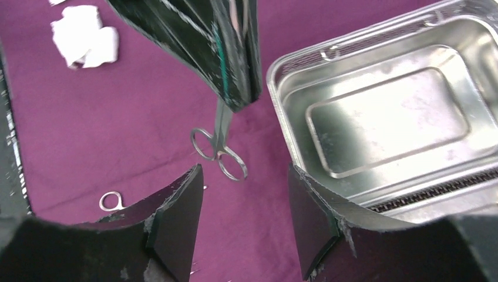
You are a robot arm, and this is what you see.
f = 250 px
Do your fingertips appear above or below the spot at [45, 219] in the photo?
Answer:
The fingertips appear above the spot at [45, 219] in the photo.
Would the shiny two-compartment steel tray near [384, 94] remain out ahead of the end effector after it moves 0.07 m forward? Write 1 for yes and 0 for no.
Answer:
1
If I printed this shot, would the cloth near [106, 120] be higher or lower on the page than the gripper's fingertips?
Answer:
The cloth near [106, 120] is higher in the shot.
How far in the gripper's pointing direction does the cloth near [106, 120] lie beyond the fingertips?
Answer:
The fingertips would come level with the cloth near [106, 120] after a forward move of 0.160 m.
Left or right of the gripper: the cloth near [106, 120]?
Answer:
For alignment with the cloth near [106, 120], the direction of travel is left.
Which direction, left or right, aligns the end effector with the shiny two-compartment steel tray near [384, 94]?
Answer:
Relative to the end effector, the shiny two-compartment steel tray near [384, 94] falls on the right.
